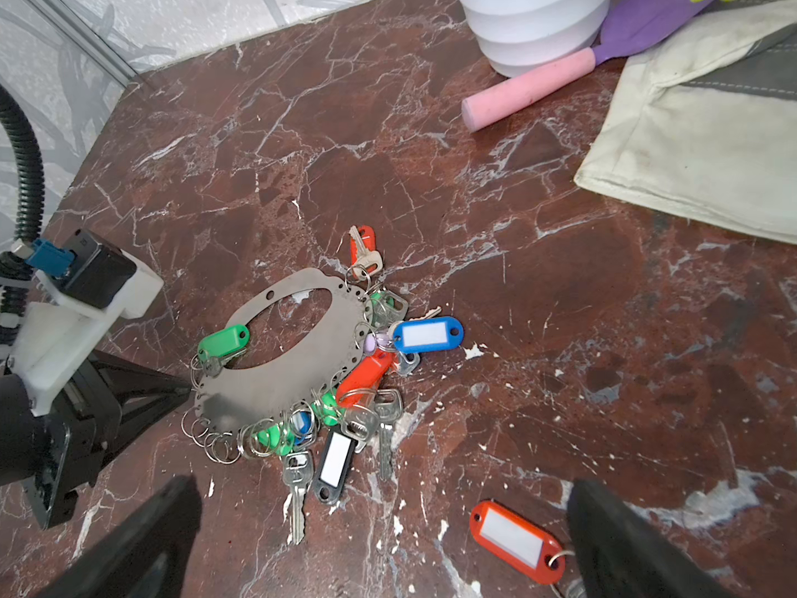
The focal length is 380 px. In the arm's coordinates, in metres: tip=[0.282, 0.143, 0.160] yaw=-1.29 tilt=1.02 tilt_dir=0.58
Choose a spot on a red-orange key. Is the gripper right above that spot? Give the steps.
Red-orange key: at (501, 530)
Where the gripper would land: (486, 491)
Gap right in the picture ≈ 0.006 m
Gap up in the picture ≈ -0.017 m
Picture right, in the arm's axes = (cos(yaw), sin(yaw)) = (cos(-1.29), sin(-1.29)) = (0.277, -0.961)
Picture up, in the arm's axes = (-sin(yaw), cos(yaw)) = (0.961, 0.277)
Move = gap right × picture right + gap up × picture up = 0.006 × (0.277, -0.961) + (-0.017) × (0.961, 0.277) = (-0.015, -0.010) m
Goal = tip + move = (0.282, 0.143) + (-0.015, -0.010) = (0.267, 0.133) m
Distance to move = √((-0.015)² + (-0.010)²) = 0.018 m
Lined up (within 0.02 m)? 0.018 < 0.02, so yes
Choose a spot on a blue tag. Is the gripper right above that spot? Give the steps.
Blue tag: at (427, 334)
Where the gripper would land: (486, 491)
Gap right in the picture ≈ -0.026 m
Gap up in the picture ≈ 0.091 m
Picture right, in the arm's axes = (cos(yaw), sin(yaw)) = (cos(-1.29), sin(-1.29)) = (0.277, -0.961)
Picture up, in the arm's axes = (-sin(yaw), cos(yaw)) = (0.961, 0.277)
Move = gap right × picture right + gap up × picture up = -0.026 × (0.277, -0.961) + 0.091 × (0.961, 0.277) = (0.080, 0.050) m
Goal = tip + move = (0.282, 0.143) + (0.080, 0.050) = (0.362, 0.193) m
Distance to move = √(0.080² + 0.050²) = 0.094 m
Lined up (within 0.02 m)? 0.094 ≥ 0.02, so no
